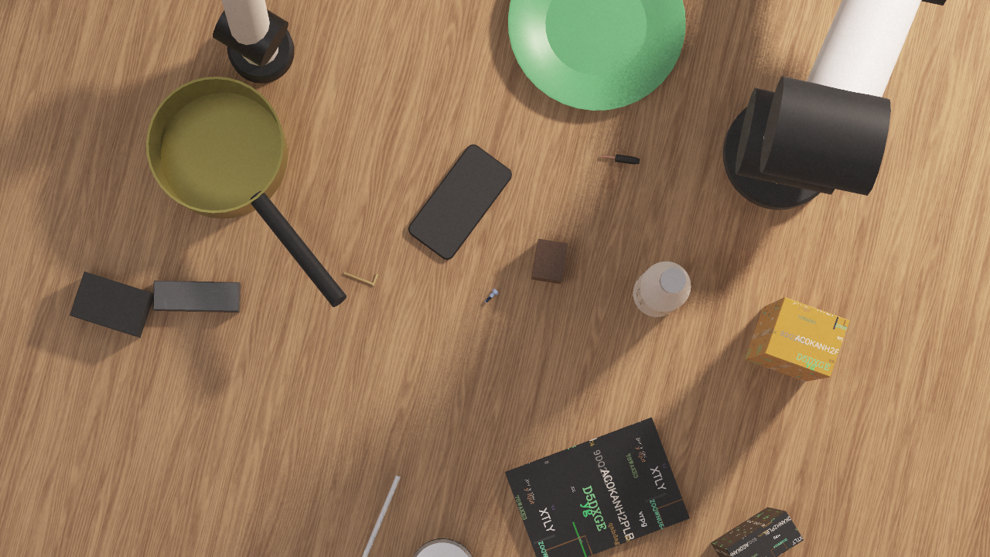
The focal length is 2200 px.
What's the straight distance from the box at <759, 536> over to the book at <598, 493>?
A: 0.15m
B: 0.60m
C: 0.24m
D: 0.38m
C

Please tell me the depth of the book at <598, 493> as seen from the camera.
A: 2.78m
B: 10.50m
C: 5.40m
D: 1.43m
A

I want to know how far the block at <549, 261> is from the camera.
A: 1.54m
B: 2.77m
B

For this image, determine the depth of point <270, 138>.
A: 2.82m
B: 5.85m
A

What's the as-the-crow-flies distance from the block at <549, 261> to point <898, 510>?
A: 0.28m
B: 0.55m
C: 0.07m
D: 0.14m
B

